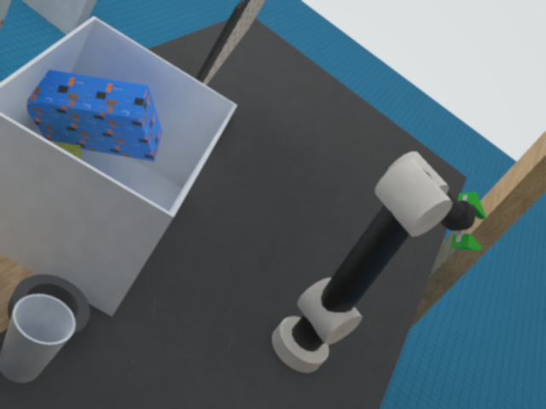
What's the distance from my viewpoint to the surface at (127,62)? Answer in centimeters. The camera sees the surface at (127,62) at a depth of 130 centimeters.
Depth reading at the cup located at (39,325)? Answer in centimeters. The distance between the lens and the cup located at (39,325) is 95 centimeters.
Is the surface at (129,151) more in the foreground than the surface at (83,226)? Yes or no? no
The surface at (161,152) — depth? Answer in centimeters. The surface at (161,152) appears at a camera distance of 139 centimeters.
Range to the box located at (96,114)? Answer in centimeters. The z-distance from the camera to the box located at (96,114) is 115 centimeters.
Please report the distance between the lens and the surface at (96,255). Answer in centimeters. The camera depth at the surface at (96,255) is 103 centimeters.
